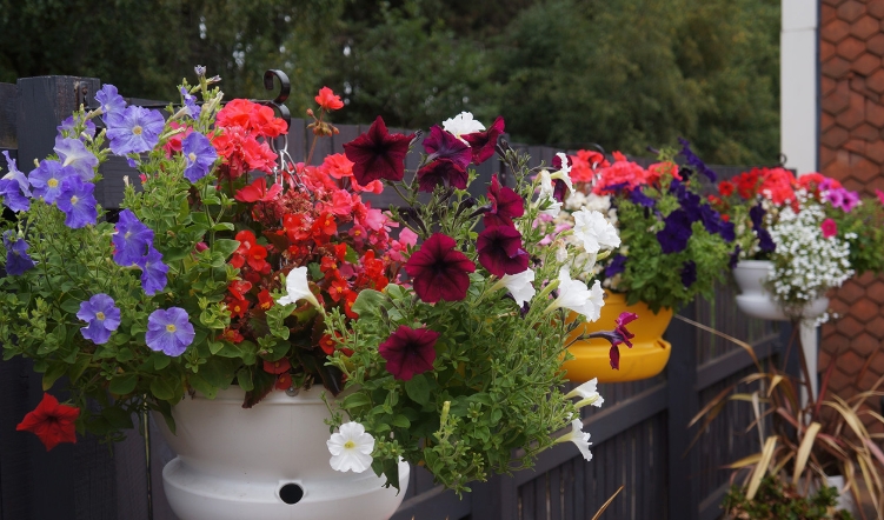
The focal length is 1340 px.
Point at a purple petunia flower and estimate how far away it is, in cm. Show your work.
Position in the image: (439, 270)
Endpoints: (429, 238), (450, 300)
Apparent size = √((450 − 429)² + (300 − 238)²) = 65 px
Actual size ≈ 8.8 cm
Depth = focal length × actual size ÷ apparent size = 1340 × 8.8 ÷ 65 = 181.4 cm
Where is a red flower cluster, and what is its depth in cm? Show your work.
Position in the image: (246, 138)
Endpoints: (238, 177), (252, 102)
Apparent size = √((252 − 238)² + (177 − 102)²) = 76 px
Actual size ≈ 10.9 cm
Depth = focal length × actual size ÷ apparent size = 1340 × 10.9 ÷ 76 = 192.2 cm
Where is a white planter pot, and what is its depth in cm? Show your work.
Position in the image: (762, 297)
Endpoints: (733, 275), (816, 317)
Apparent size = √((816 − 733)² + (317 − 275)²) = 93 px
Actual size ≈ 27.4 cm
Depth = focal length × actual size ÷ apparent size = 1340 × 27.4 ÷ 93 = 394.8 cm
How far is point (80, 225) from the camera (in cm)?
178.1
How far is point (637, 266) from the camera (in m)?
2.895
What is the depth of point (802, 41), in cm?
553.3
